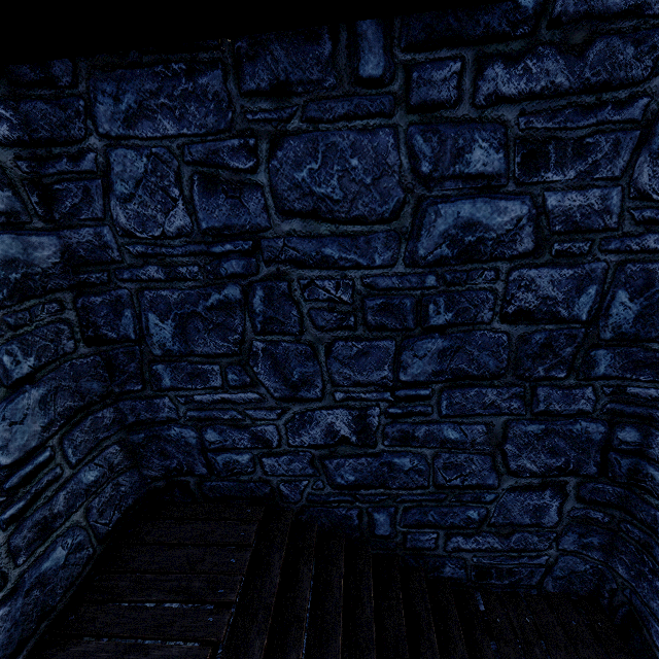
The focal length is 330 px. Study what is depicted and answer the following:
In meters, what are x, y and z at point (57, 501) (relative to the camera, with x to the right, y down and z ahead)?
(-2.61, 1.65, 3.15)

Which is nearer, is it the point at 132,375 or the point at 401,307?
the point at 401,307

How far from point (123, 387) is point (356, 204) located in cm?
328

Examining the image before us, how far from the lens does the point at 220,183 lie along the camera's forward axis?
3021 mm

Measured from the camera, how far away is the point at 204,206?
3.10 m

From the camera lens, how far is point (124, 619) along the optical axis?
3.04 metres

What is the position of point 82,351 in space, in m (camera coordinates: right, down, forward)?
(-2.58, 0.23, 3.45)

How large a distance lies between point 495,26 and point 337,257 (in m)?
2.11

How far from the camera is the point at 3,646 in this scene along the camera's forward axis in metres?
2.65

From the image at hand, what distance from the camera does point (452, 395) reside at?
360 cm

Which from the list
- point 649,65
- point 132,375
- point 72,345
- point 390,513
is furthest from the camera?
point 390,513

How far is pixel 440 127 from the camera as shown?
2.74 m

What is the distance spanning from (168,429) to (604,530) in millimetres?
5450

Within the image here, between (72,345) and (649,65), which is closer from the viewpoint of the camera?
(649,65)

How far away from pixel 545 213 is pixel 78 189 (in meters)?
4.29

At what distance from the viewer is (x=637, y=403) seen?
340 centimetres

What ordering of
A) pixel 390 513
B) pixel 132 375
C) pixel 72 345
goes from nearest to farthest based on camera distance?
pixel 72 345 → pixel 132 375 → pixel 390 513

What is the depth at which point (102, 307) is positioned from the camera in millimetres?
3477

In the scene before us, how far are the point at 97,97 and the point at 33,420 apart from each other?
2905 millimetres

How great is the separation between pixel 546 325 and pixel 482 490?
7.08ft

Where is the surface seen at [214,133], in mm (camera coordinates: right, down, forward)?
(-1004, -1716, 2883)

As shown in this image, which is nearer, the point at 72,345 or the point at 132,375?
the point at 72,345

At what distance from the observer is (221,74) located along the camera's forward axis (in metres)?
2.73
